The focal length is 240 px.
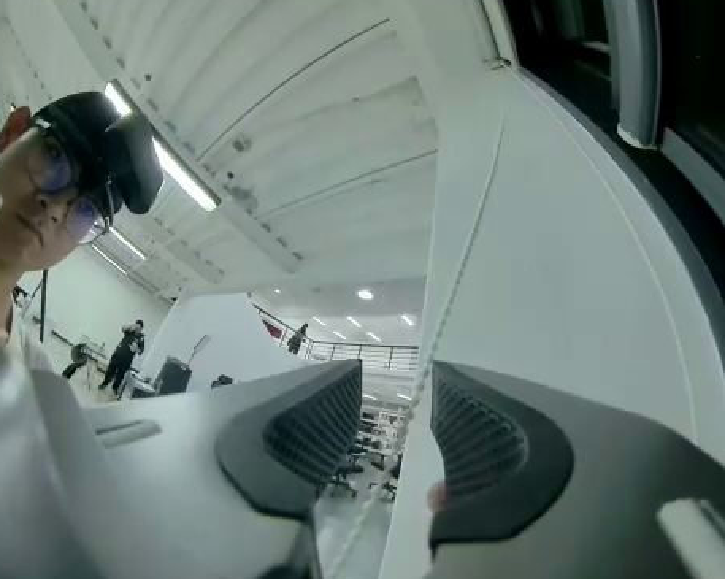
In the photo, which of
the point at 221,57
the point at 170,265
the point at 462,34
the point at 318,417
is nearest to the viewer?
the point at 318,417

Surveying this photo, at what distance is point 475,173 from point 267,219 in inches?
82.12

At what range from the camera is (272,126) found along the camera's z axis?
3.963 feet

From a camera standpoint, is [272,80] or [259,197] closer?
[272,80]

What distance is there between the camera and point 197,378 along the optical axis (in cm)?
422.1

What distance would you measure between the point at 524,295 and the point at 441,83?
926 mm

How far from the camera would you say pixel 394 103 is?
940mm

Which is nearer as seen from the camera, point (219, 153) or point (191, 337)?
point (219, 153)

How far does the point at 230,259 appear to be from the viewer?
9.701 ft

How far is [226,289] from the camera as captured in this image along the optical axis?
10.713 ft

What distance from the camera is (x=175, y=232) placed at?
2764 millimetres

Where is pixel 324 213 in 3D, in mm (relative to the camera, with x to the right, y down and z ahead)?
(-303, -581, 1785)

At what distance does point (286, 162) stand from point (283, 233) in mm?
843

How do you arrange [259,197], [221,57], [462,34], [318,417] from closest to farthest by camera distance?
[318,417]
[462,34]
[221,57]
[259,197]

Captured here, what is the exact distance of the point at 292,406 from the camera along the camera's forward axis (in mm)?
75

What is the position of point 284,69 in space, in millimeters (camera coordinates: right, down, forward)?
(-433, -1078, 884)

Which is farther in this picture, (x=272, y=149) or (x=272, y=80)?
(x=272, y=149)

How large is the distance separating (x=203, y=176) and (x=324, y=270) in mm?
1305

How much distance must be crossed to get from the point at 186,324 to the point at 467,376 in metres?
5.378

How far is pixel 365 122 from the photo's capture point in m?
1.071

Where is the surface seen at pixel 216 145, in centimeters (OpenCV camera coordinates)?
(-108.6, -98.5, 141.4)

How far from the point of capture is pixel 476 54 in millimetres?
476
